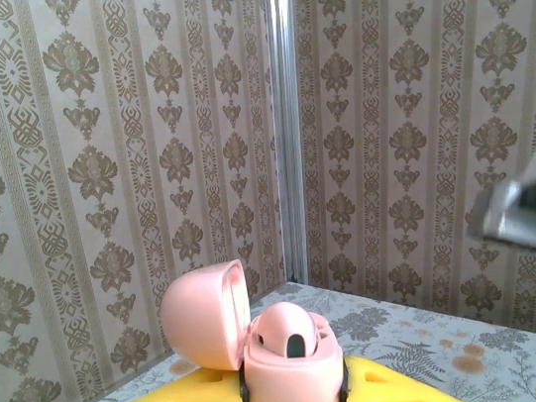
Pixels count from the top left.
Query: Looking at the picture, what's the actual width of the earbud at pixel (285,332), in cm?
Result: ~1.3 centimeters
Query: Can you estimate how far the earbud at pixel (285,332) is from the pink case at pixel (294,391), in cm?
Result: ~1.1 centimeters
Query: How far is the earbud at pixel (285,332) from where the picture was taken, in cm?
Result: ~7.5 centimeters
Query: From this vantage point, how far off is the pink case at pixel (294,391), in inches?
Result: ~2.8 inches
